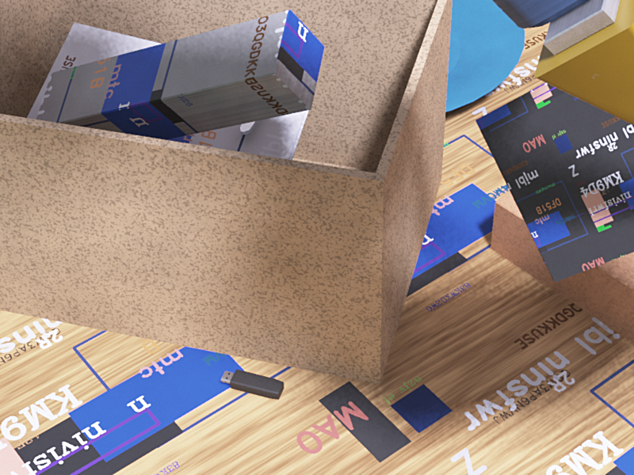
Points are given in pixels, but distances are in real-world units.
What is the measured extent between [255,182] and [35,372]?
215mm

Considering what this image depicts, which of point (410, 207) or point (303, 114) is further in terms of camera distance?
point (303, 114)

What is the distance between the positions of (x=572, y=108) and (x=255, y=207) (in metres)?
0.275

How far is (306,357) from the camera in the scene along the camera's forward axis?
0.765 metres

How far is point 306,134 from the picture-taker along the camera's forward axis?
0.899 meters

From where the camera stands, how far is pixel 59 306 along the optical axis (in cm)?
79.8

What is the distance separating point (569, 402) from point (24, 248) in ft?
1.157

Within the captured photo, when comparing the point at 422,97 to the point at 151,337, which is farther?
the point at 151,337

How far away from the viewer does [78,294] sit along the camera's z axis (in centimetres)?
78.4

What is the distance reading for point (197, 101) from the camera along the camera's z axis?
2.273 feet

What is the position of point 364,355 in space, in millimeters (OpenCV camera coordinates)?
(30, 73, 749)

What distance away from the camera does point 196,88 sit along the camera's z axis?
0.684 metres

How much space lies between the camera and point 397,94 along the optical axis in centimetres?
85.1

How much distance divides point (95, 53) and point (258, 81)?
20.9 centimetres

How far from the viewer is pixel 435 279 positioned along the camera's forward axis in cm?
82.8

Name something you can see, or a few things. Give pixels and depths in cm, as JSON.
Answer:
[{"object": "box", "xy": [193, 81], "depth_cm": 68.9}]

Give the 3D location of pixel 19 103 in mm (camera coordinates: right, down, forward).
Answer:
(-212, -96, 866)

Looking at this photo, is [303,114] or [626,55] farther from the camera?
[303,114]
